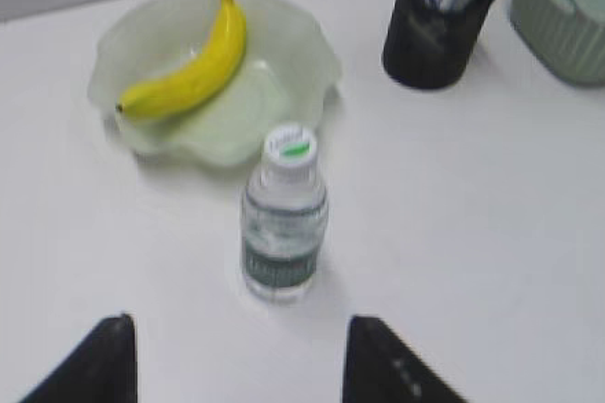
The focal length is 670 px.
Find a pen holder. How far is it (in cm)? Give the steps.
Position in the image: (431, 43)
Edges: (393, 10), (479, 29)
Apparent size = √((479 - 393)² + (29 - 10)²) = 88 px
Real size ≈ 7.3 cm
Distance from the camera = focal length · real size / apparent size = 670 · 7.3 / 88 = 55.6 cm
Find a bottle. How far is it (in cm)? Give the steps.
Position in the image: (283, 197)
Edges: (242, 213), (327, 213)
Apparent size = 327 - 242 = 85 px
Real size ≈ 5.5 cm
Distance from the camera = focal length · real size / apparent size = 670 · 5.5 / 85 = 43.4 cm
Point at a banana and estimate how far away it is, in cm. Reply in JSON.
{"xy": [173, 94], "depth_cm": 57.6}
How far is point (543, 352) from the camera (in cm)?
49.1
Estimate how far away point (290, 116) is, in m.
0.600
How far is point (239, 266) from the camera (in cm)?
53.6
